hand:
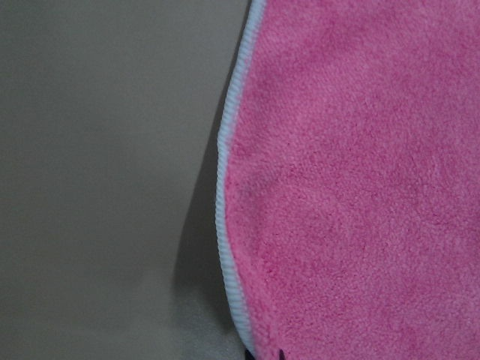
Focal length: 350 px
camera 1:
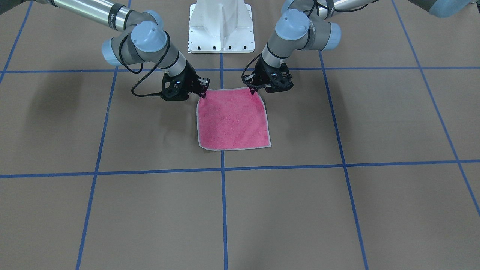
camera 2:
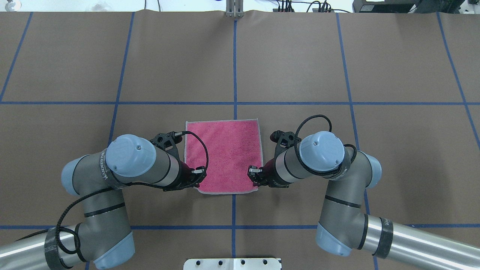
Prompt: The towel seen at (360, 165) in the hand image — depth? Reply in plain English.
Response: Around 18 centimetres.

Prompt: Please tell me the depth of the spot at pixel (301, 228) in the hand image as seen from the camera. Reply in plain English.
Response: It's 17 centimetres away.

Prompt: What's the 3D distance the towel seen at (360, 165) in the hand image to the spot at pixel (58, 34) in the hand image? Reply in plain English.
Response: About 15 centimetres, straight-line.

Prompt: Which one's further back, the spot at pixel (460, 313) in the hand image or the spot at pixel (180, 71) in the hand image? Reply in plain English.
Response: I'd go with the spot at pixel (460, 313) in the hand image.

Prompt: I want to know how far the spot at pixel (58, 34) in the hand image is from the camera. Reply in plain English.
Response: It's about 14 centimetres away.

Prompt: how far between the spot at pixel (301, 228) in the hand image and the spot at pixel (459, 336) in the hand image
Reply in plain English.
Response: 12 centimetres

